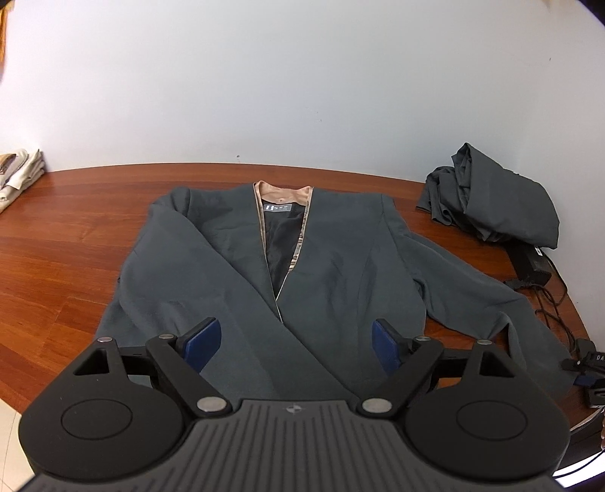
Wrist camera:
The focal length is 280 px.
how far away is the point at <212, 28> from the camera in this shot
(in cm) A rough figure will do. Return JSON.
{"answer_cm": 46}
What is the true 3D distance from the point at <96, 108> to the point at <458, 281> in cm? A rough figure will do. Return JSON.
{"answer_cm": 95}
does the point at <357, 63> sit closer to the lens than the point at <458, 281> does
Return JSON.
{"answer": false}
What's the distance to the point at <96, 108> from the camera position in cm? A rough figure will do. Return JSON.
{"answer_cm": 56}
